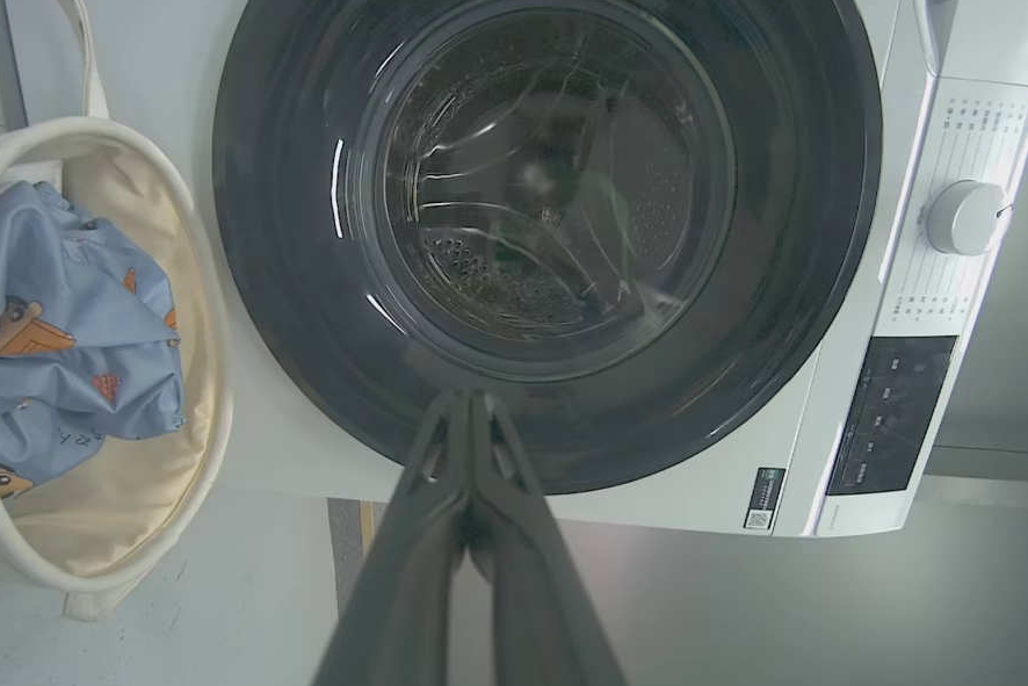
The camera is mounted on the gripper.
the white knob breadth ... 6 cm
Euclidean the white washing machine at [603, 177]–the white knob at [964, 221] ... 27 cm
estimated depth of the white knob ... 41 cm
